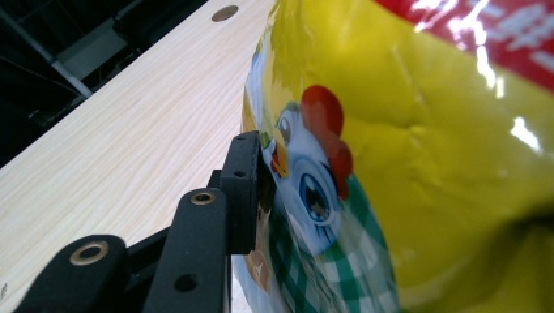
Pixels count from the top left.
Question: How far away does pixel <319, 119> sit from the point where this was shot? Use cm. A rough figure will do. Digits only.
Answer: 6

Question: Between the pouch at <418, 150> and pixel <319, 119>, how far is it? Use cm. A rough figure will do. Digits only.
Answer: 2

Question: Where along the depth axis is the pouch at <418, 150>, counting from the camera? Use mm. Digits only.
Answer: 49

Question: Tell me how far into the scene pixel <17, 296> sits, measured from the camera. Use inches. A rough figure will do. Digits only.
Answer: 10

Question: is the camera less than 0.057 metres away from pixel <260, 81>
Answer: Nope.

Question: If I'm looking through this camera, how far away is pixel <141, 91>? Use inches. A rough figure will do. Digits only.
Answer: 16

